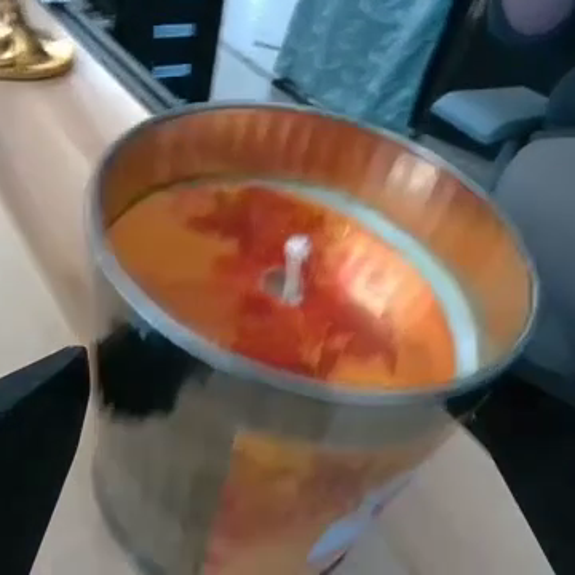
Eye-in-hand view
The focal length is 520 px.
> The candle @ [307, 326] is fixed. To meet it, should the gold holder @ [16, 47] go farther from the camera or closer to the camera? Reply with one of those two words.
closer
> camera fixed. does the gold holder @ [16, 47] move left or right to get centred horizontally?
right
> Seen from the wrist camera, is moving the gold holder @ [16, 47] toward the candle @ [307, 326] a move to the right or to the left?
right
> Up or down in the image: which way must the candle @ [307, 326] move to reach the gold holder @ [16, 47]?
up
